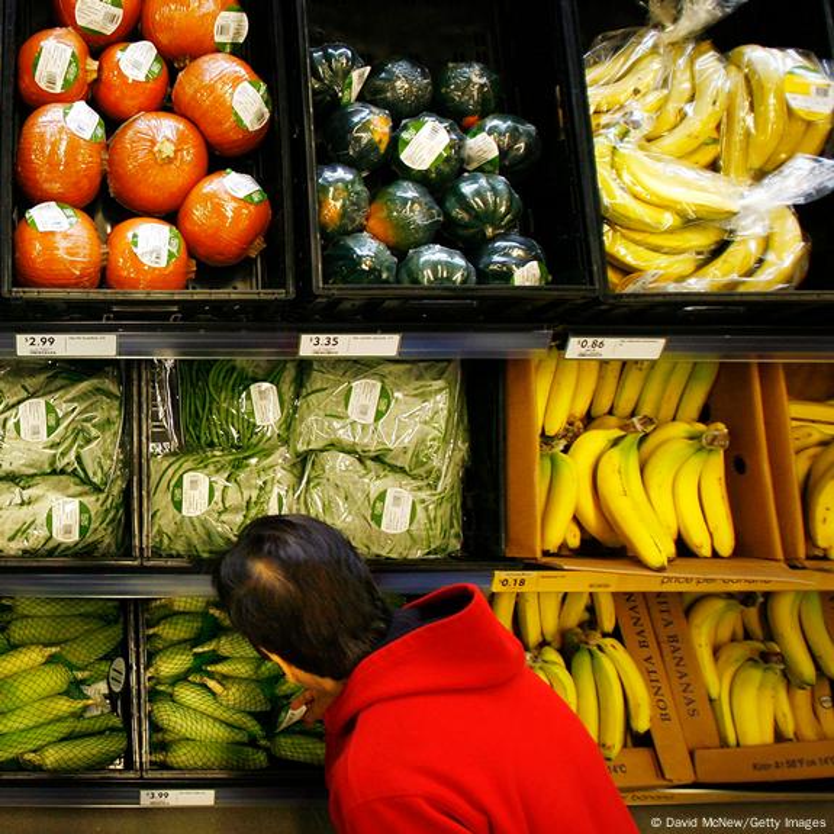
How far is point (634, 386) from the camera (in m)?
2.141
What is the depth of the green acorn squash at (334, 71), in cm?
190.5
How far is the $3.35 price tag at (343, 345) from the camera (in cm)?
165.2
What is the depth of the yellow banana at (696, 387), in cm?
214.3
